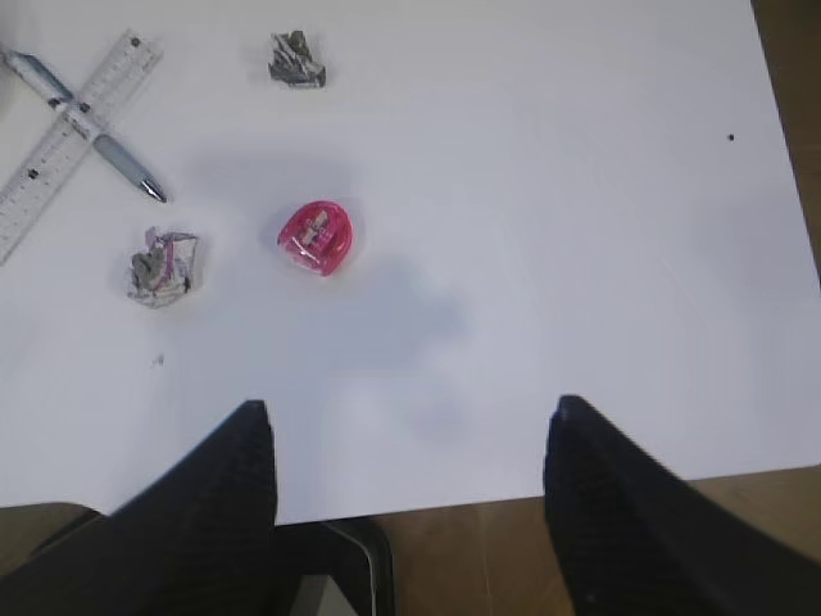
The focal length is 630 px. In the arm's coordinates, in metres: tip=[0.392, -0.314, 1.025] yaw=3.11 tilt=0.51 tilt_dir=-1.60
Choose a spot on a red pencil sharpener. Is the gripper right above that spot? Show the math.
Red pencil sharpener: at (317, 236)
Spot straight below the gripper: (399, 360)
Offset right in the picture ≈ -0.046 m
Offset up in the picture ≈ 0.071 m
Picture right, in the arm's axes = (cos(yaw), sin(yaw)) = (cos(3.11), sin(3.11)) = (-1.000, 0.032)
Picture up, in the arm's axes = (-sin(yaw), cos(yaw)) = (-0.032, -1.000)
Move = offset right × picture right + offset up × picture up = -0.046 × (-1.000, 0.032) + 0.071 × (-0.032, -1.000) = (0.044, -0.072) m
New position = tip + move = (0.392, -0.314) + (0.044, -0.072) = (0.436, -0.386) m
Distance to move = √(0.044² + (-0.072)²) = 0.084 m
Lined up (within 0.02 m)? 0.084 ≥ 0.02, so no
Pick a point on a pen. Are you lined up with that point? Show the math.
Pen: at (30, 69)
Spot straight below the gripper: (399, 360)
Offset right in the picture ≈ -0.224 m
Offset up in the picture ≈ 0.177 m
Picture right, in the arm's axes = (cos(yaw), sin(yaw)) = (cos(3.11), sin(3.11)) = (-1.000, 0.032)
Picture up, in the arm's axes = (-sin(yaw), cos(yaw)) = (-0.032, -1.000)
Move = offset right × picture right + offset up × picture up = -0.224 × (-1.000, 0.032) + 0.177 × (-0.032, -1.000) = (0.218, -0.184) m
New position = tip + move = (0.392, -0.314) + (0.218, -0.184) = (0.610, -0.498) m
Distance to move = √(0.218² + (-0.184)²) = 0.285 m
Lined up (within 0.02 m)? 0.285 ≥ 0.02, so no
